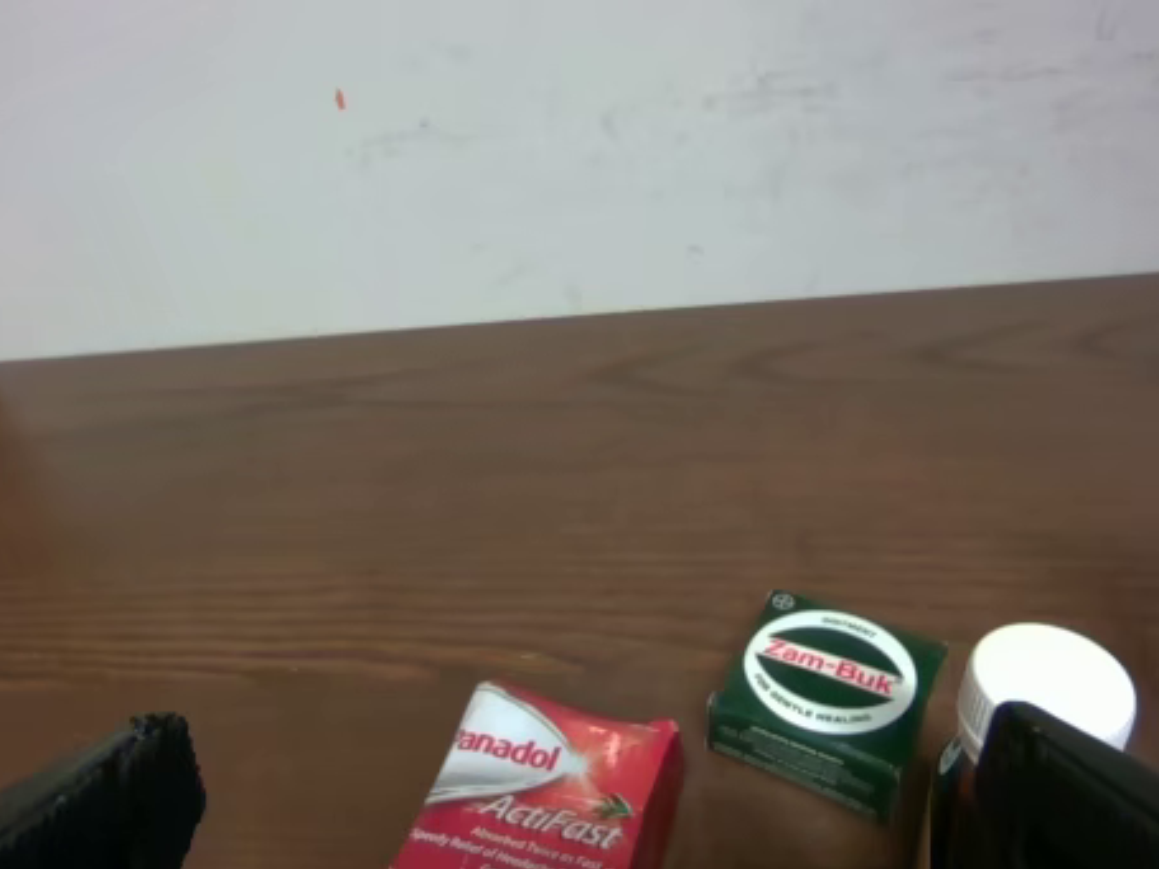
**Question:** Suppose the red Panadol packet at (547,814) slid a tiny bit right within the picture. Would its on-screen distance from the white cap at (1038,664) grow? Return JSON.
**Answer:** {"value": "no"}

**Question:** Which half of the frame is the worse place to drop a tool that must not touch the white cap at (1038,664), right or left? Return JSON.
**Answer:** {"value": "right"}

